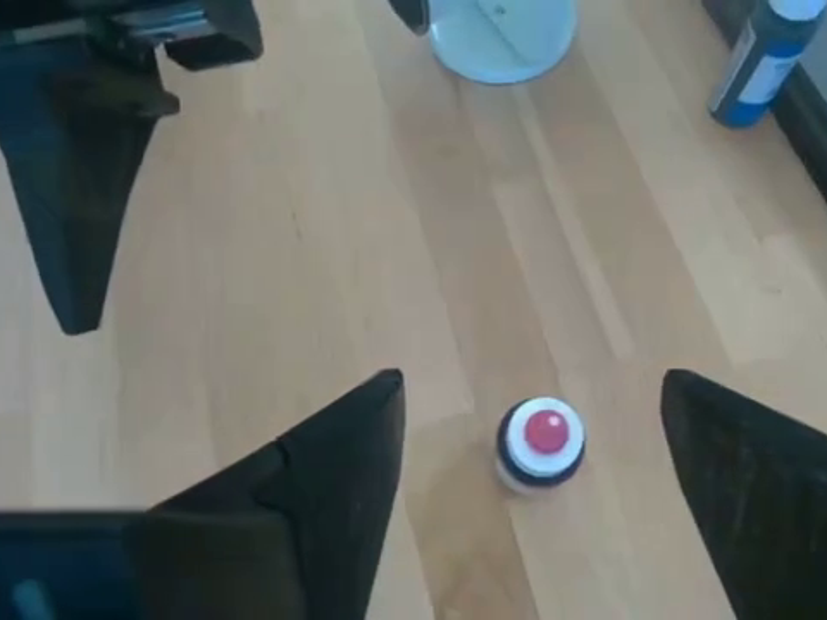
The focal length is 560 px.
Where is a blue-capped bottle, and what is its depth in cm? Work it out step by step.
Pixel: (752, 69)
Edges: (736, 43), (790, 70)
Apparent span = sqrt((790 - 736)**2 + (70 - 43)**2) = 60 px
Physical span ~ 3.4 cm
Distance from the camera = focal length * physical span / apparent span = 560 * 3.4 / 60 = 31.7 cm
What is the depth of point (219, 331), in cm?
31.8
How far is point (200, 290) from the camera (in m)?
0.328
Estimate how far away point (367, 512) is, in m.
0.090
